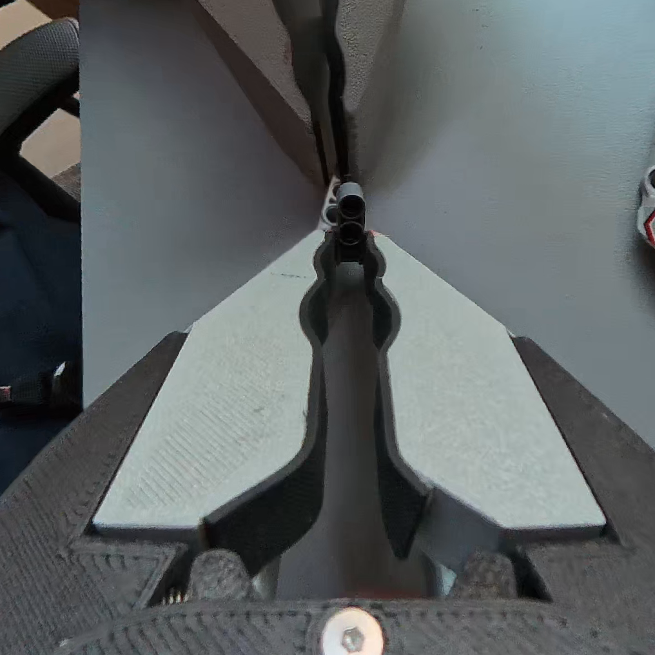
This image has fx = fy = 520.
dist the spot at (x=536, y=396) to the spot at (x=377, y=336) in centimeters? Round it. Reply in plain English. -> Looks like 4 cm.
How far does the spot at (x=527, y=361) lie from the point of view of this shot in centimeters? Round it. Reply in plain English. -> I'd say 9 cm.
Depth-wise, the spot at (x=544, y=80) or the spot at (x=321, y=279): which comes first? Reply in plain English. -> The closer one is the spot at (x=321, y=279).
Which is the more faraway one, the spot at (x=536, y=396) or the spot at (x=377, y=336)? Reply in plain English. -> The spot at (x=377, y=336) is further away.
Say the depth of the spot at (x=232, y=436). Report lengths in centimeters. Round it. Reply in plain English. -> About 8 cm from the camera.
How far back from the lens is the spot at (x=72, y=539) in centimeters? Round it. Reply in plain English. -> About 7 cm.
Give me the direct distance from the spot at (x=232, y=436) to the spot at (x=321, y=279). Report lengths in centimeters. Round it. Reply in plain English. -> Best guess: 4 cm.
